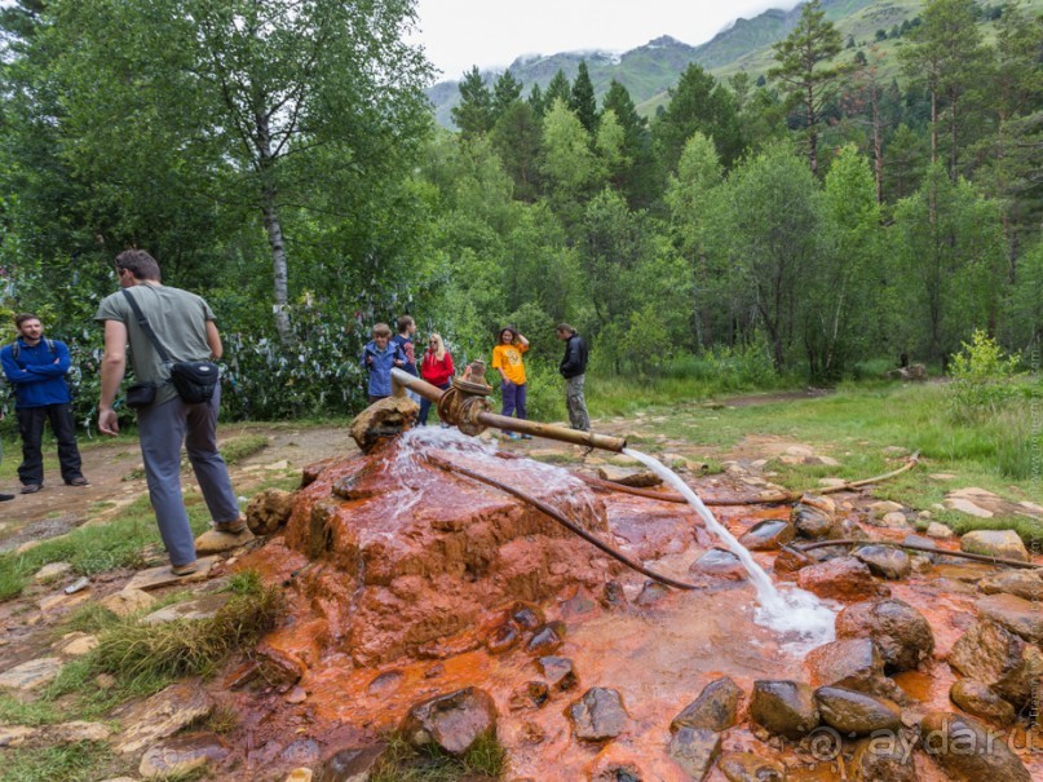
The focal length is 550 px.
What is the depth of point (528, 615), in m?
3.301
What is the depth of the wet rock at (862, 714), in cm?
229.3
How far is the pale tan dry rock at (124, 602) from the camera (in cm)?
347.1
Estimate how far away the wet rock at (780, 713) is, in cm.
238.1
